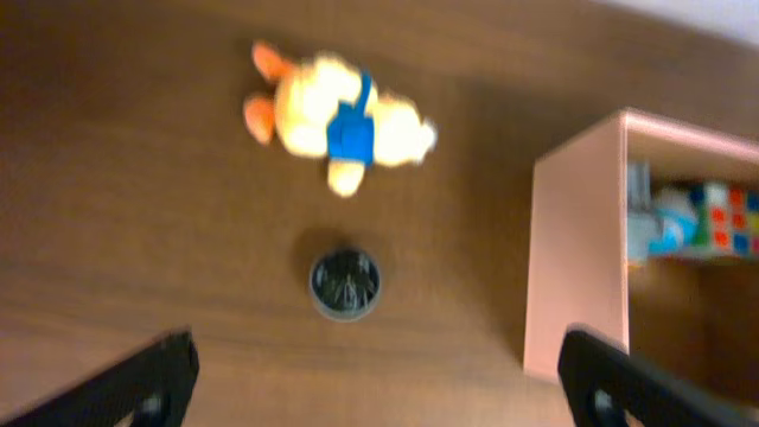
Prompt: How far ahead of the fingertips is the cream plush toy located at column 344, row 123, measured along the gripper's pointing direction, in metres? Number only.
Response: 0.210

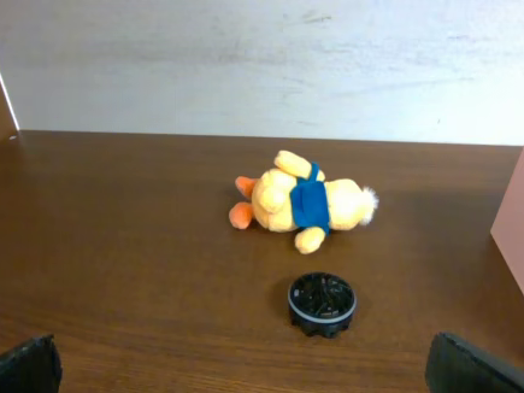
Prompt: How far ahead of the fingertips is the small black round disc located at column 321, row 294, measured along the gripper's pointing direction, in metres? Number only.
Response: 0.178

